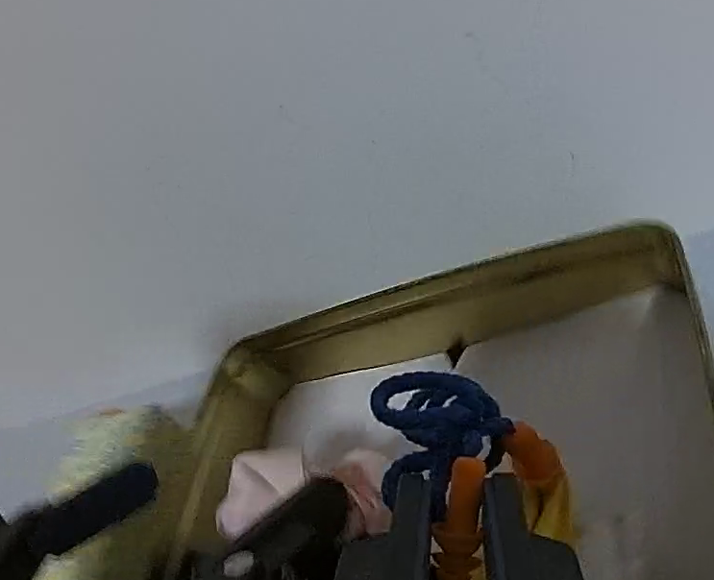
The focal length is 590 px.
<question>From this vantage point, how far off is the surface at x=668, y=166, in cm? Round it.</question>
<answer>24 cm</answer>
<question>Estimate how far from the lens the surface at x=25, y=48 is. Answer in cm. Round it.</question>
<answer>27 cm</answer>
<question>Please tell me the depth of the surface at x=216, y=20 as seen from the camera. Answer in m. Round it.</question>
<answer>0.25 m</answer>
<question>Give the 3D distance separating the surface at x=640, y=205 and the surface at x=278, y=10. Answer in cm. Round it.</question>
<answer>19 cm</answer>
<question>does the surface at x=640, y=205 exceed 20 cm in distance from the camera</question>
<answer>Yes</answer>
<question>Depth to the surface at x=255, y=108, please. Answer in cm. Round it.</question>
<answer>27 cm</answer>
